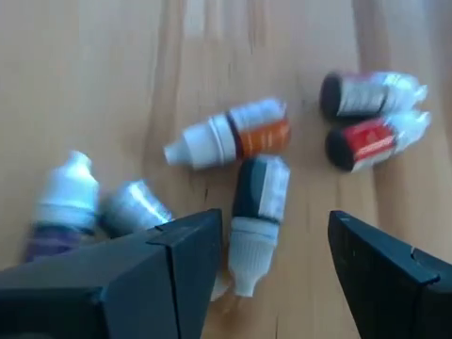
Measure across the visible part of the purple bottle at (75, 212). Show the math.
Actual size ≈ 1.8 cm
Edges: (39, 203), (95, 218)
Apparent size = √((95 − 39)² + (218 − 203)²) = 58 px
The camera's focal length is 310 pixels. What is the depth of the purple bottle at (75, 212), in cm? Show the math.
Distance = focal length × actual size / apparent size = 310 × 1.8 / 58 = 9.6 cm
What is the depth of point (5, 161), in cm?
11.2
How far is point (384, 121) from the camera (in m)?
0.126
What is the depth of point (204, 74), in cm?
13.7
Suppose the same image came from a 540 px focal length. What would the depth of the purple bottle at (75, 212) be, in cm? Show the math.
Distance = focal length × actual size / apparent size = 540 × 1.8 / 58 = 16.8 cm
